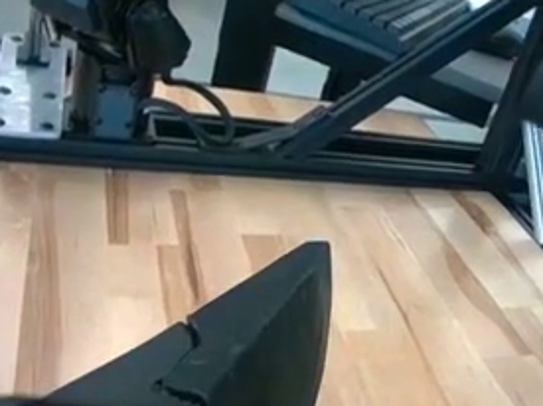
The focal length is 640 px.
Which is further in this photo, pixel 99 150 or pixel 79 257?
pixel 99 150

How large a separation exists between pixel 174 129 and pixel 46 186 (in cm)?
11.7

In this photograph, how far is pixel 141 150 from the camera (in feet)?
1.714

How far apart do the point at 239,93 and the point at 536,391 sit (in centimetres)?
43.3

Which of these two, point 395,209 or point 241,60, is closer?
point 395,209

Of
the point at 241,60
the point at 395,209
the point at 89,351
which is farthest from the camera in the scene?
the point at 241,60

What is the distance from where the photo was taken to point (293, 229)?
0.498 meters

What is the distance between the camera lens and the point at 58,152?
50.7 cm

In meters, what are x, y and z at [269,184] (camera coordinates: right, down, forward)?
(0.000, -0.016, 0.550)

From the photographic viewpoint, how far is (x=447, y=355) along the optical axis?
406 mm

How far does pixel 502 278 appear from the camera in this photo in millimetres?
496

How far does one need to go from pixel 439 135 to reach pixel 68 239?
41.1cm

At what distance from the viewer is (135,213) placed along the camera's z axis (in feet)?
1.566

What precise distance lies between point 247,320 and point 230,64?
2.696 ft

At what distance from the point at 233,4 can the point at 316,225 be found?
425 mm

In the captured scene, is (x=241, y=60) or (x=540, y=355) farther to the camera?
(x=241, y=60)

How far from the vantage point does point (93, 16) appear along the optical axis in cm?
44.4

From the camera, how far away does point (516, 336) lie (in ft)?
1.431

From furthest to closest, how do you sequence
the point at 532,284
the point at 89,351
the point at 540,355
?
the point at 532,284 → the point at 540,355 → the point at 89,351

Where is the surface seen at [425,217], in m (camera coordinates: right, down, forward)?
(0.135, 0.014, 0.554)

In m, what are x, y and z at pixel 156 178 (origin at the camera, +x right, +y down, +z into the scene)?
(-0.084, -0.020, 0.521)

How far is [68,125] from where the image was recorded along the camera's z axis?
51.9 cm

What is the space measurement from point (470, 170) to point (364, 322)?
26.8 cm
